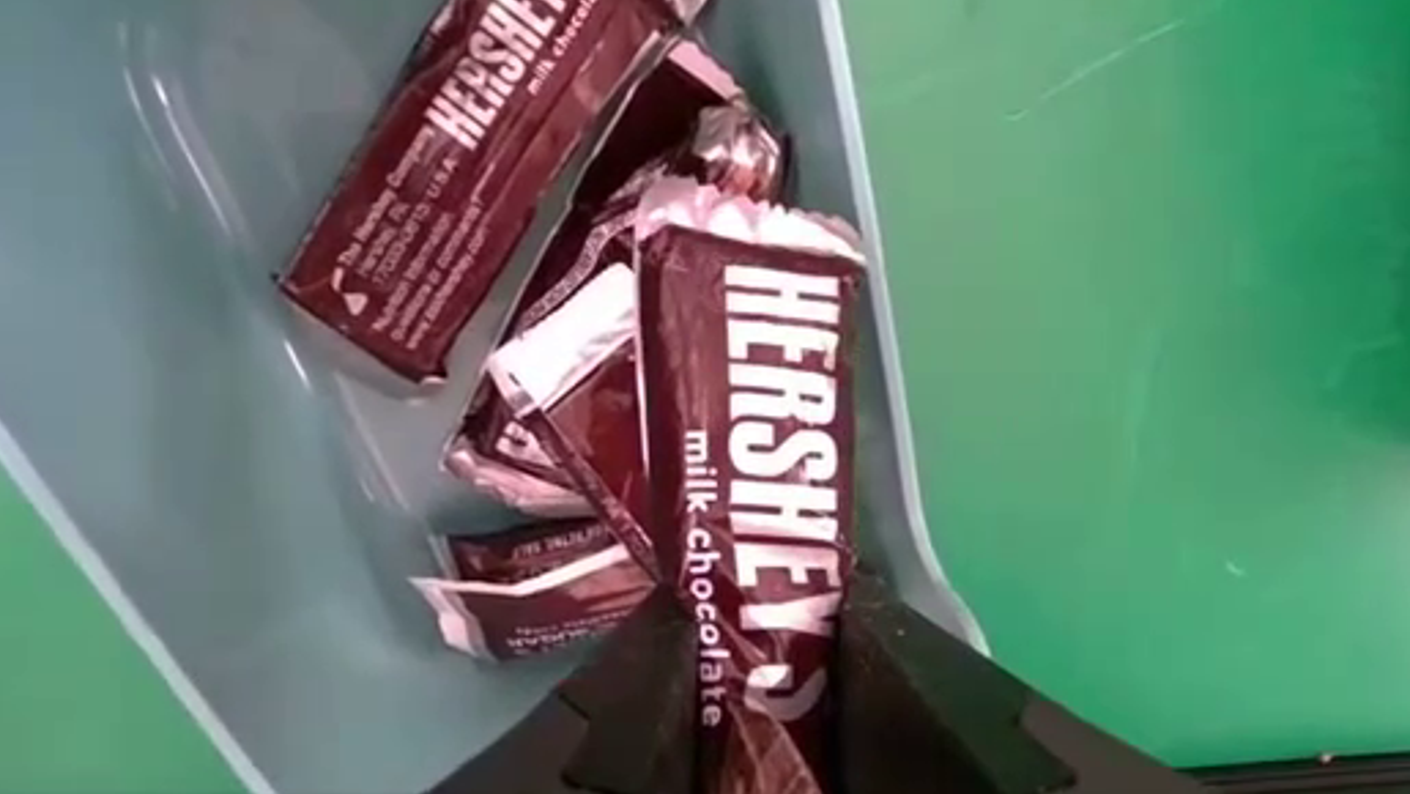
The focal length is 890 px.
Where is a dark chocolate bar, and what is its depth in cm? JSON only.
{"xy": [535, 47], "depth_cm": 12.9}
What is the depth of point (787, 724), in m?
0.097
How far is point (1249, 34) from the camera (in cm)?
15.3
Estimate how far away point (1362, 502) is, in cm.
20.5
